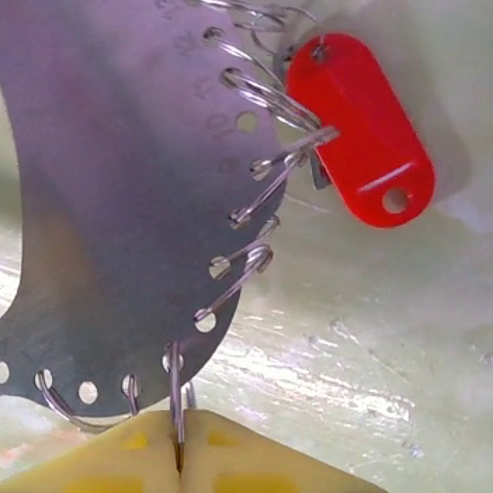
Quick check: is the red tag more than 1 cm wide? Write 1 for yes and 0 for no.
1
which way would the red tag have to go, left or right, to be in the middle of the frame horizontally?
left
